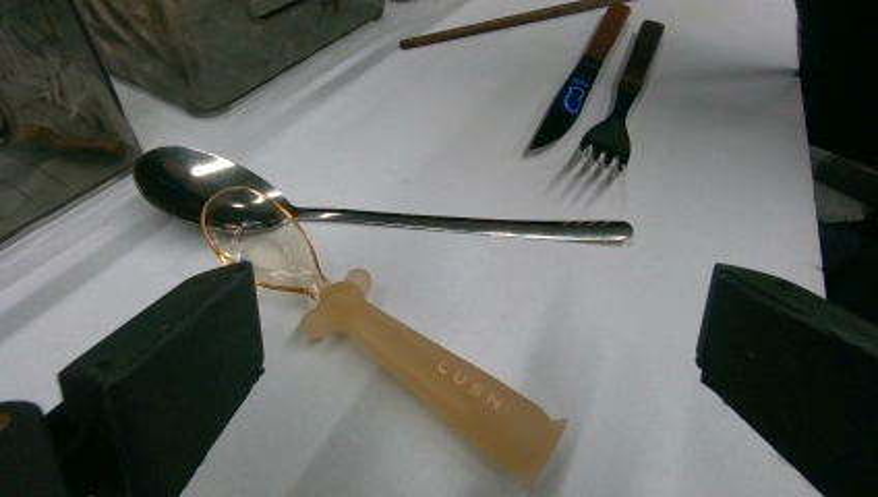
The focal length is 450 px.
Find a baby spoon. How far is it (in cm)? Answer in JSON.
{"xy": [502, 421], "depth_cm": 11.5}
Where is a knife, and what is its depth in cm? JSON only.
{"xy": [568, 102], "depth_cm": 24.2}
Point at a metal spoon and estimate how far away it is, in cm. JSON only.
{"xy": [181, 174], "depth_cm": 15.1}
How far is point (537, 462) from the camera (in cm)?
11.1
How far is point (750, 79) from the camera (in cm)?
29.6
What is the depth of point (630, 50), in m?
0.301
